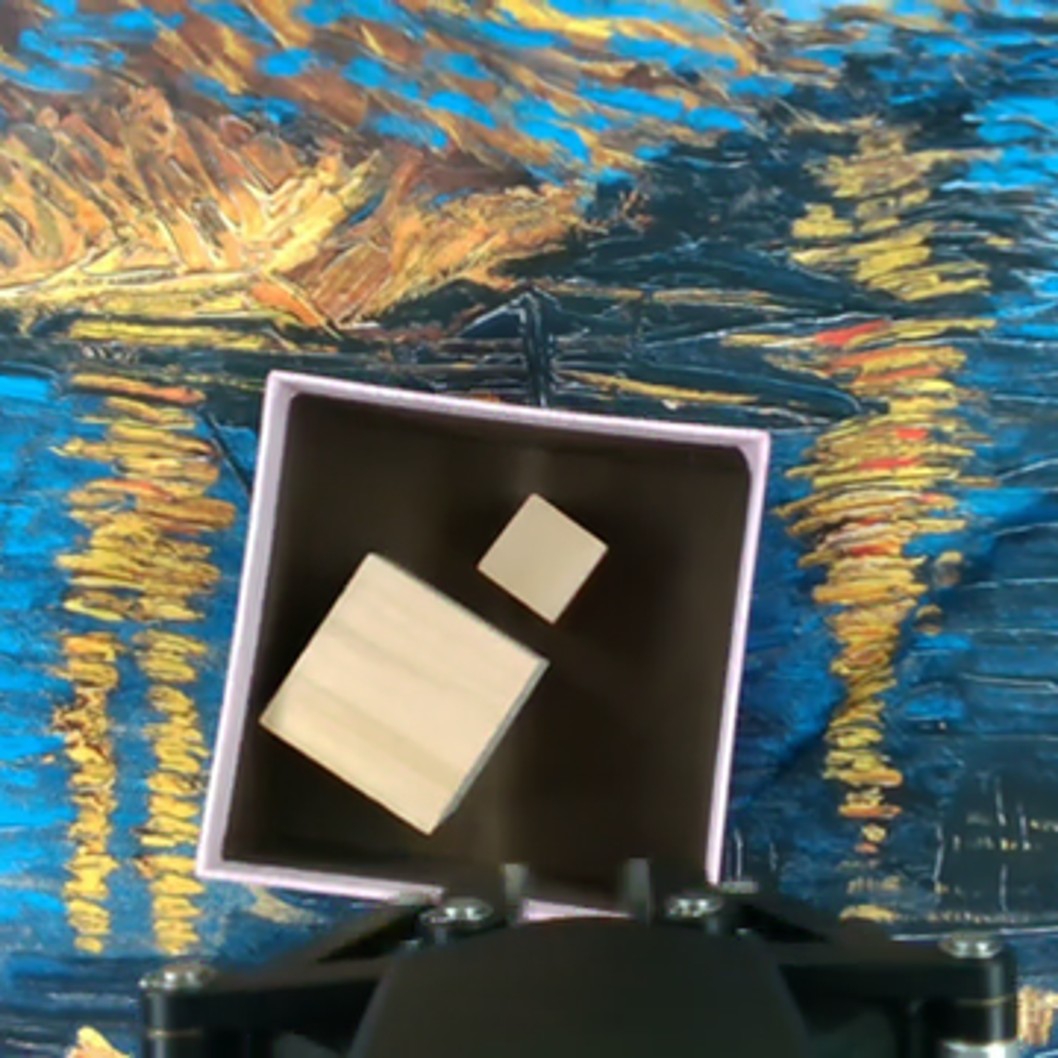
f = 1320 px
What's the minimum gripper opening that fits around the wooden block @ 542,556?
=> approx. 2.9 cm
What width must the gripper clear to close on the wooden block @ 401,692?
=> approx. 6.2 cm
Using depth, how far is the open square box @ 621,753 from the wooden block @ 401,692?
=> approx. 8.7 cm
